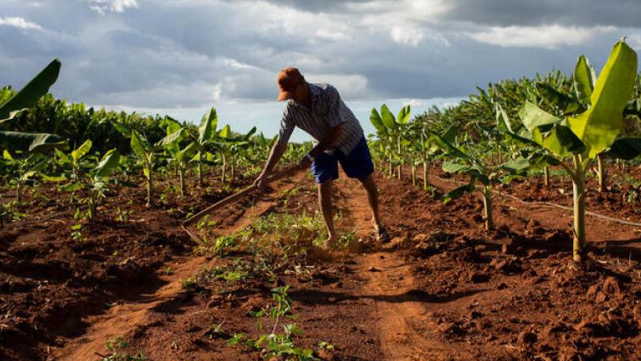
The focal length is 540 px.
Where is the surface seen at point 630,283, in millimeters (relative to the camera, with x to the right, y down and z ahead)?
(2137, 707, 3791)

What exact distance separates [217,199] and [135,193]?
71.8 inches

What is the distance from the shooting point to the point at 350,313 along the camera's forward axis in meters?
3.88

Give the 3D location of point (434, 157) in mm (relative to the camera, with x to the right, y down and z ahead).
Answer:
(1993, -403, 9539)

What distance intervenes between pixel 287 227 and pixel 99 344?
3.21 metres

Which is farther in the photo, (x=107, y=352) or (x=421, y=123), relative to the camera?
(x=421, y=123)

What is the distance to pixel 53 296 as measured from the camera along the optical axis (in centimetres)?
421

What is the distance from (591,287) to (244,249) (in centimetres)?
335

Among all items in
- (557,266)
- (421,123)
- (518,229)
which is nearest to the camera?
(557,266)

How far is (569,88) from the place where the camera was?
16.0 metres

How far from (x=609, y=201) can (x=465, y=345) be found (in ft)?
14.3

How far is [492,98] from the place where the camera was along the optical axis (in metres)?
17.7

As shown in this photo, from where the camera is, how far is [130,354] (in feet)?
10.3

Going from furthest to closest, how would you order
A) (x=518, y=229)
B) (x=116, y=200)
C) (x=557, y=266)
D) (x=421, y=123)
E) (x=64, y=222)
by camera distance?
(x=421, y=123)
(x=116, y=200)
(x=64, y=222)
(x=518, y=229)
(x=557, y=266)

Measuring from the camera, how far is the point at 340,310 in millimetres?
3934

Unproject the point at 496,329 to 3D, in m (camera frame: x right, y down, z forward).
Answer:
(1.09, 0.92, 3.41)

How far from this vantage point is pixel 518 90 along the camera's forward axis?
675 inches

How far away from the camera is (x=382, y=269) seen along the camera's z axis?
5.09 metres

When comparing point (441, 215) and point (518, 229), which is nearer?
point (518, 229)

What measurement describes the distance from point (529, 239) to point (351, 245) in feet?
5.92

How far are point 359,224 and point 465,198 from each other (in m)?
2.10

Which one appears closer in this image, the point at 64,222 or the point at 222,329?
the point at 222,329

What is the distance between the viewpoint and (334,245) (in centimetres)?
588
